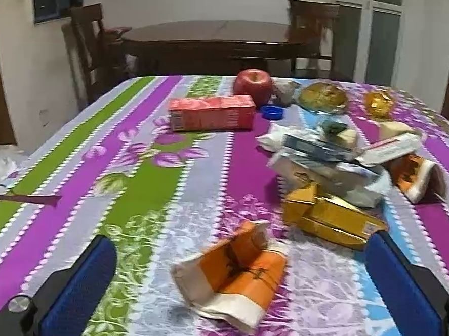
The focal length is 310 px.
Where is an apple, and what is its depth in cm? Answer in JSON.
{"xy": [253, 84], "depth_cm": 55.2}
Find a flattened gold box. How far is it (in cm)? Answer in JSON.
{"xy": [333, 219], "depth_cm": 26.4}
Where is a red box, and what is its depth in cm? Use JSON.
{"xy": [211, 113], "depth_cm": 47.0}
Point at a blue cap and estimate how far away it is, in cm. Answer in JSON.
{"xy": [272, 111], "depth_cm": 55.7}
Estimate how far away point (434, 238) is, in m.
0.268
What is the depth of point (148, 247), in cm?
26.0
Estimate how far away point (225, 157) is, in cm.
41.2
